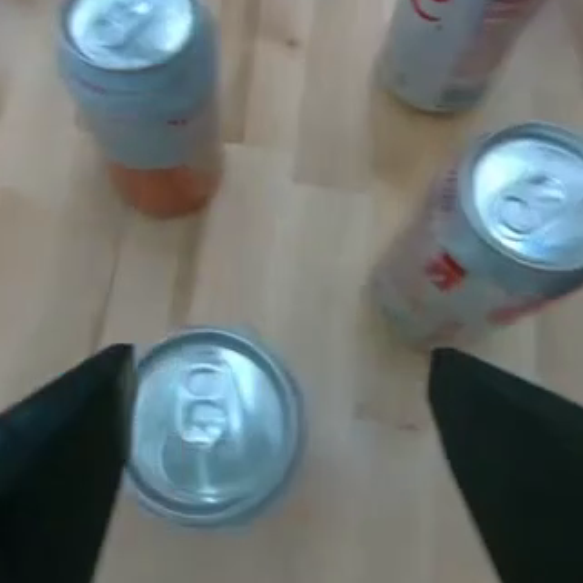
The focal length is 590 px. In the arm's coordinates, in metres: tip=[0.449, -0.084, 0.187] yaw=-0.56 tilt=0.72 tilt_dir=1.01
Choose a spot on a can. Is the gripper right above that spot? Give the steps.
Can: pixel (197, 425)
Going straight down, the gripper lands at: (267, 419)
Error right in the picture ≈ -0.021 m
Error up in the picture ≈ -0.002 m
Picture right, in the arm's axes = (cos(yaw), sin(yaw)) = (cos(-0.56), sin(-0.56)) = (0.847, -0.531)
Picture up, in the arm's axes = (-sin(yaw), cos(yaw)) = (0.531, 0.847)
Move = error right × picture right + error up × picture up = -0.021 × (0.847, -0.531) + (-0.002) × (0.531, 0.847) = (-0.019, 0.009) m
New position = tip + move = (0.449, -0.084) + (-0.019, 0.009) = (0.430, -0.075) m
Distance to move = √((-0.019)² + 0.009²) = 0.021 m
Lined up (within 0.02 m)? 0.021 ≥ 0.02, so no
